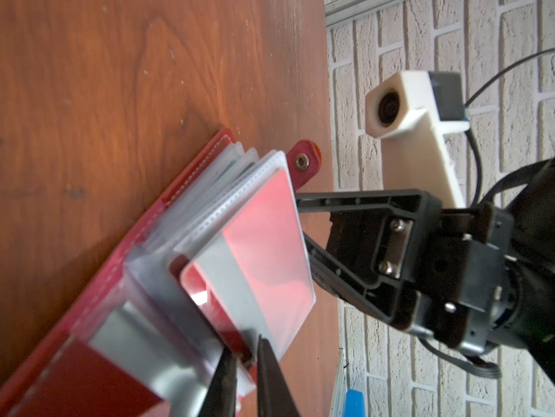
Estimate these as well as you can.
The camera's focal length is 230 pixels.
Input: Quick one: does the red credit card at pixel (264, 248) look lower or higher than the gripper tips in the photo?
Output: Higher
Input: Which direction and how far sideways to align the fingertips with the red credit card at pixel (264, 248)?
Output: Right 0.3 in
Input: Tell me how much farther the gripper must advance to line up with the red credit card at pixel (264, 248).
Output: Roughly 0.5 in
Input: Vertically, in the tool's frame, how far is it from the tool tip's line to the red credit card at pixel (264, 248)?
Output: Up 1.5 in
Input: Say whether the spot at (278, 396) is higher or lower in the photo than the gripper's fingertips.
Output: Lower
